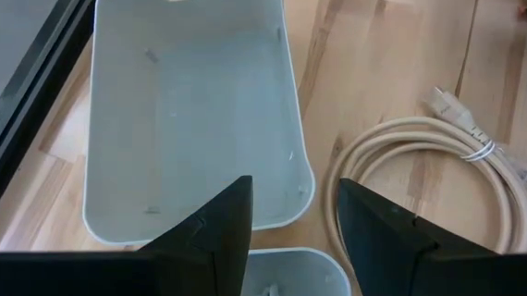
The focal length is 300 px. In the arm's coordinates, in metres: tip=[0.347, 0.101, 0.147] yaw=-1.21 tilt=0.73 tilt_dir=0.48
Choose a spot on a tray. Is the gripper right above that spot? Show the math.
Tray: pixel (191, 107)
Going straight down, the gripper lands at: (301, 227)
Gap right in the picture ~ -0.096 m
Gap up in the picture ~ 0.107 m
Picture right, in the arm's axes = (cos(yaw), sin(yaw)) = (cos(-1.21), sin(-1.21)) = (0.353, -0.936)
Picture up, in the arm's axes = (-sin(yaw), cos(yaw)) = (0.936, 0.353)
Move = gap right * picture right + gap up * picture up = -0.096 * (0.353, -0.936) + 0.107 * (0.936, 0.353) = (0.066, 0.128) m
New position = tip + move = (0.347, 0.101) + (0.066, 0.128) = (0.413, 0.229) m
Distance to move = sqrt(0.066**2 + 0.128**2) = 0.144 m
Lined up (within 0.02 m)? 0.144 >= 0.02, so no
